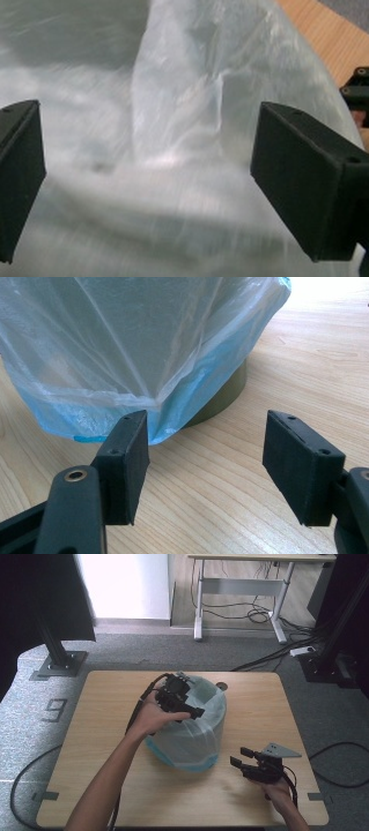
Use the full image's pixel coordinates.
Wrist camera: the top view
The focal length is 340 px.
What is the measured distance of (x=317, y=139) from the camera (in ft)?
0.291

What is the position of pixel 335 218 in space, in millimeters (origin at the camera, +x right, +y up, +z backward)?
(33, -18, -82)

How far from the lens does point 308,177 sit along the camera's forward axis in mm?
88

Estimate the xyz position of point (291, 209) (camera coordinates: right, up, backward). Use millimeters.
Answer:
(28, -19, -96)

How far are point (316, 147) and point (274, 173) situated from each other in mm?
21

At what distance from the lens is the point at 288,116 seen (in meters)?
0.102

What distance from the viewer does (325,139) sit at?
8.9cm

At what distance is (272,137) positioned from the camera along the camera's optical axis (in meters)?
0.105

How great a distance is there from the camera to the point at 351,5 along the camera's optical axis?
54.44 inches

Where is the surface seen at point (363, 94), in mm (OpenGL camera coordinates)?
(134, 33, -281)

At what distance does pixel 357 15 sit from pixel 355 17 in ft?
0.057

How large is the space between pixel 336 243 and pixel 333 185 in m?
0.015

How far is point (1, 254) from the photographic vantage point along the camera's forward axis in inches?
2.88

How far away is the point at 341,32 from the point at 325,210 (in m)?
0.417

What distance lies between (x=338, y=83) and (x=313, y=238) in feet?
1.183

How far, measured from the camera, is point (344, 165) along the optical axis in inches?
3.08

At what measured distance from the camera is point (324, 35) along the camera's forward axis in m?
0.432
